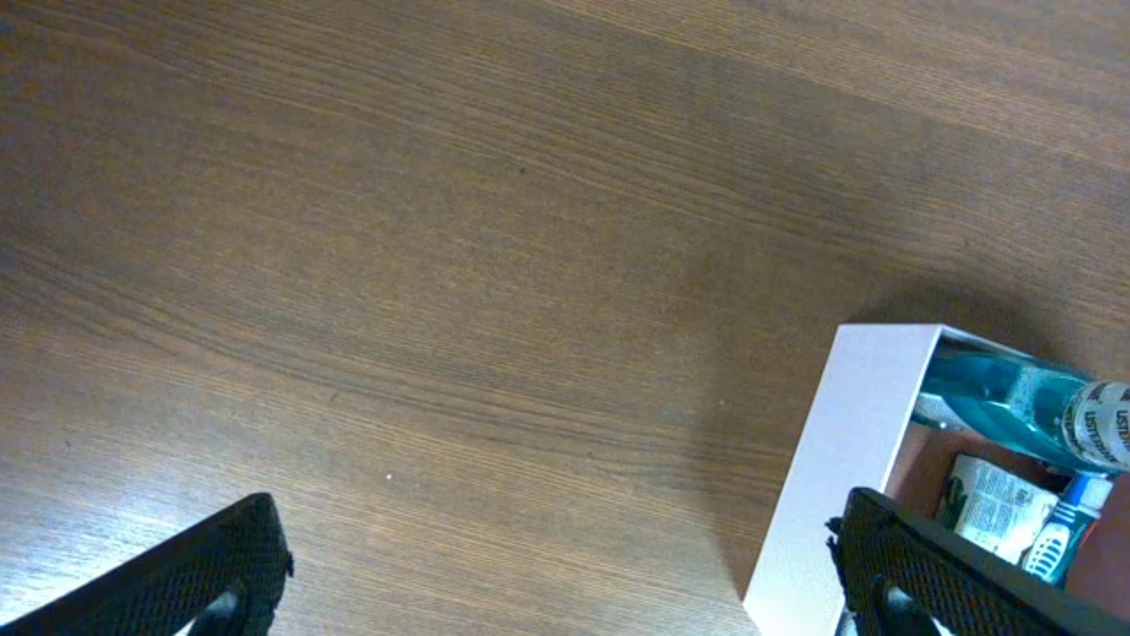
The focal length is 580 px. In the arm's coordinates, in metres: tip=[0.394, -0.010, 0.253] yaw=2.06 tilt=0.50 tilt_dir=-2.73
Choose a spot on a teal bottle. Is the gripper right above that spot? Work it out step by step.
Teal bottle: pixel (1030, 403)
Spot straight below the gripper: (546, 391)
Gap right in the image ≈ 0.193 m
Gap up in the image ≈ 0.008 m (measured in the arm's xy plane; from this camera angle, the point appears below the landing spot)
Image right, in the arm's axes = (cos(yaw), sin(yaw)) = (cos(2.06), sin(2.06)) = (-0.470, 0.883)
Image up, in the arm's axes = (-sin(yaw), cos(yaw)) = (-0.883, -0.470)
Move = gap right × image right + gap up × image up = 0.193 × (-0.470, 0.883) + 0.008 × (-0.883, -0.470) = (-0.098, 0.167) m
Target = tip + move = (0.394, -0.010) + (-0.098, 0.167) = (0.296, 0.157) m
Length of the move = √((-0.098)² + 0.167²) = 0.194 m
Lined up (within 0.02 m)? 0.194 ≥ 0.02, so no
